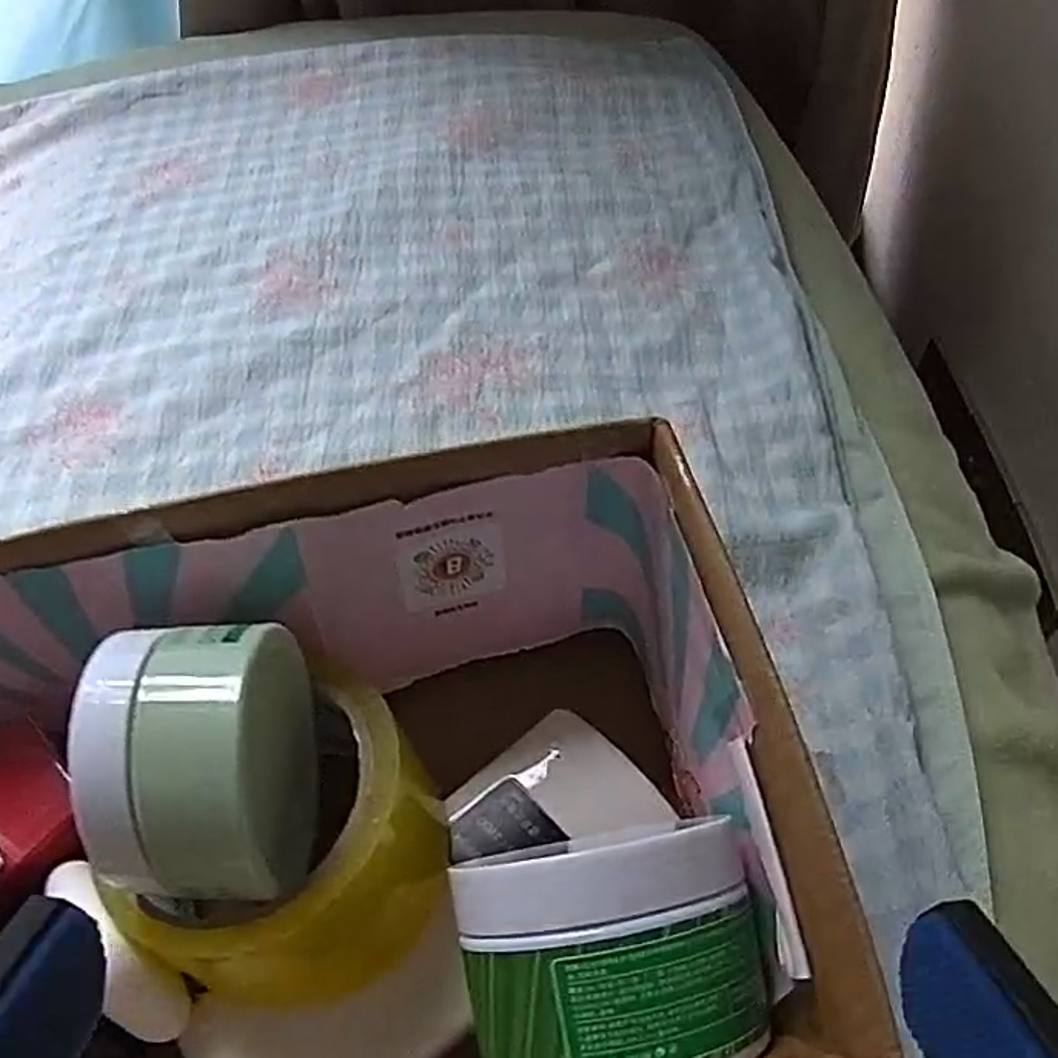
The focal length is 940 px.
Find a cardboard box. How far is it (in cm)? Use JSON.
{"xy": [481, 641], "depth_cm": 29.2}
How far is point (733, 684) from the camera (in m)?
0.204
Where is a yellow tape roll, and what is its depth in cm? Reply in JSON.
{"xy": [370, 898], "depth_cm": 22.1}
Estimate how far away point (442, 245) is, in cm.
42.6
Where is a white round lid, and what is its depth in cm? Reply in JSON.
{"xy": [601, 878], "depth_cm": 18.3}
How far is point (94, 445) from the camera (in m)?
0.373
